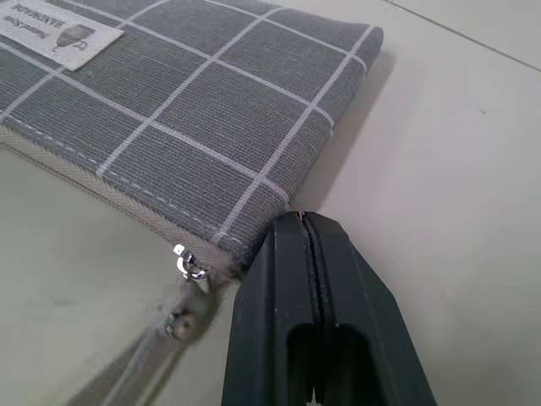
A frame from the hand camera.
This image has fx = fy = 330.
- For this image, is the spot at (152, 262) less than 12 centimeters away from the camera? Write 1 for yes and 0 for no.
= 1
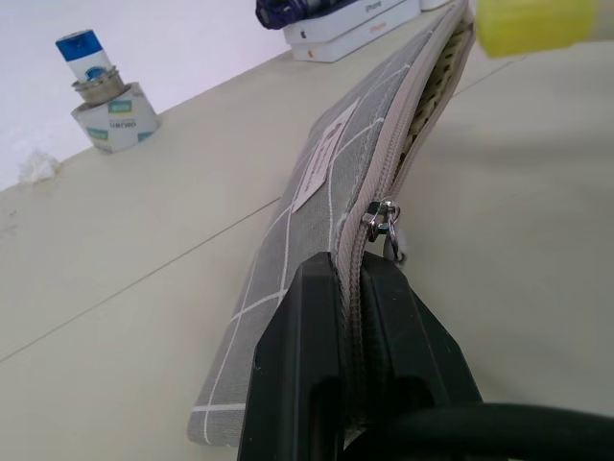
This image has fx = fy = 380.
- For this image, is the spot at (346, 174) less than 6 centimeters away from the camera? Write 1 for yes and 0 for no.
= 0
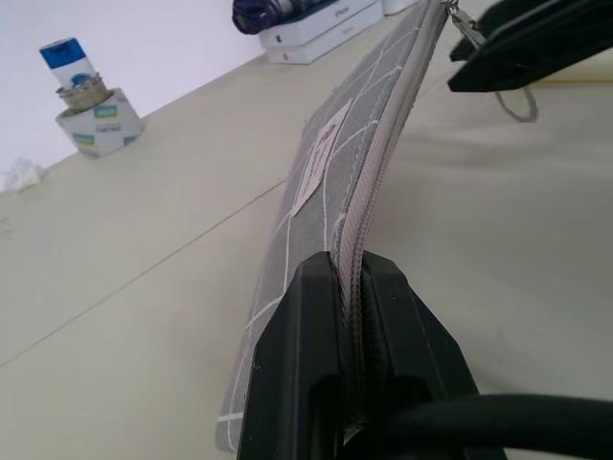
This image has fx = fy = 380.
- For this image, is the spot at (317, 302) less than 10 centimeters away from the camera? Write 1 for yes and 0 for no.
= 1
